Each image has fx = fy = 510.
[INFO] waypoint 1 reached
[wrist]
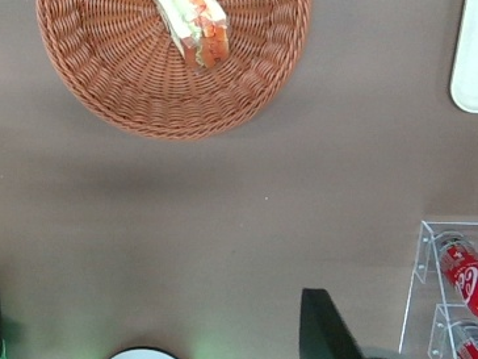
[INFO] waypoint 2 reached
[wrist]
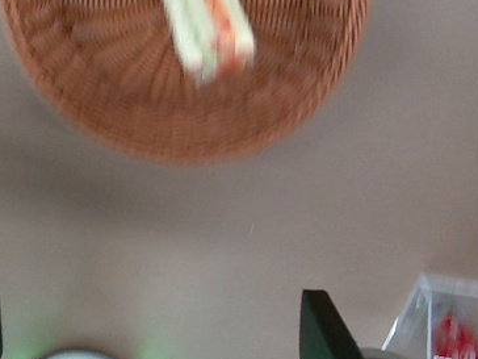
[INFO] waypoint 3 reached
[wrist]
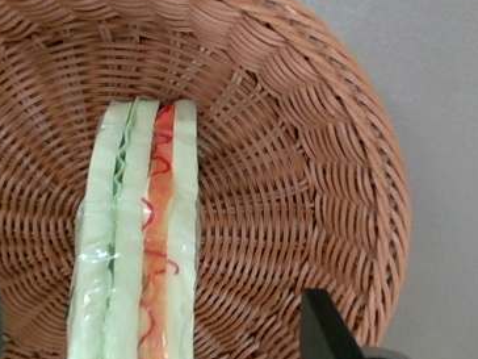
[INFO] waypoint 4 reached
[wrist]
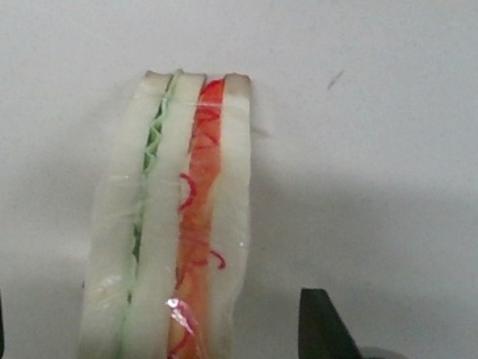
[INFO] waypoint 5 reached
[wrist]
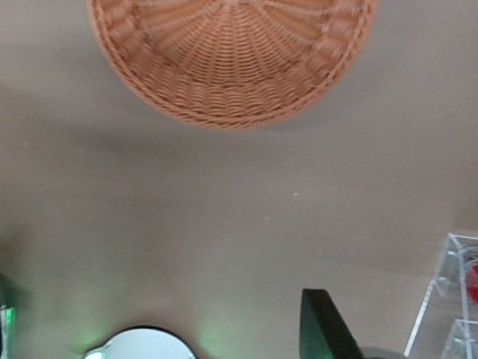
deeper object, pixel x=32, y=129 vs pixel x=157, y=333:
Pixel x=157, y=333
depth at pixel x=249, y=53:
0.565 m
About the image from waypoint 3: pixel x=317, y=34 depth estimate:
0.217 m
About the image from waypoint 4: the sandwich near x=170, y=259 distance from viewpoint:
0.145 m
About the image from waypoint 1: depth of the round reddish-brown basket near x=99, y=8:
0.562 m
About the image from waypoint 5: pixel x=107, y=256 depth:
0.698 m
